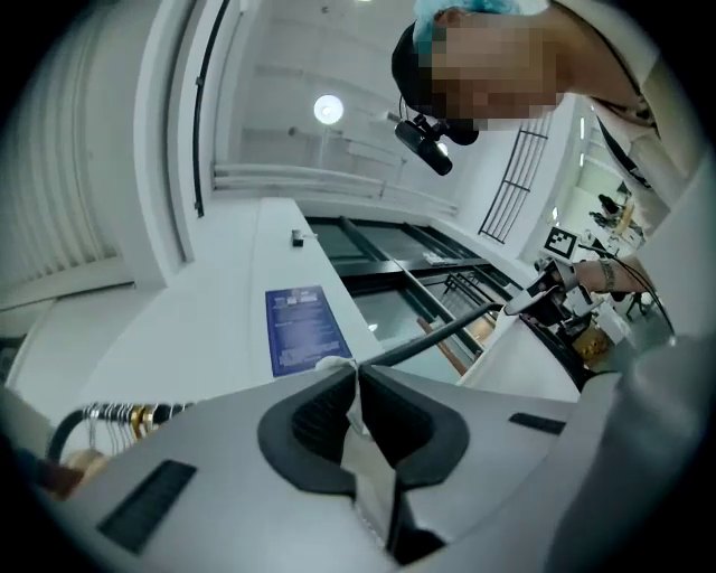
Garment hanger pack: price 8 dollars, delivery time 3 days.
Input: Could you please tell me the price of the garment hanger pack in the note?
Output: 8 dollars
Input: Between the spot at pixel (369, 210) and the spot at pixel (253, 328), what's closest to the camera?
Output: spot at pixel (253, 328)
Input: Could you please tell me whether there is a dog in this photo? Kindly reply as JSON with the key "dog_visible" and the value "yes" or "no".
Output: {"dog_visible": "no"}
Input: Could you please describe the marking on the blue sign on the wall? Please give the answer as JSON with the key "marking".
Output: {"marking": "lines of small, pale text"}
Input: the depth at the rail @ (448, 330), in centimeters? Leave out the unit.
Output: 29.5
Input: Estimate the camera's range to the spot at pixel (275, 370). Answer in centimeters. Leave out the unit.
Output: 52.2
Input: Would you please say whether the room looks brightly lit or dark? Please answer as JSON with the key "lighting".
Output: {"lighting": "brightly lit"}
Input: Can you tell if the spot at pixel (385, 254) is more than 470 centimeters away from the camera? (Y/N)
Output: N
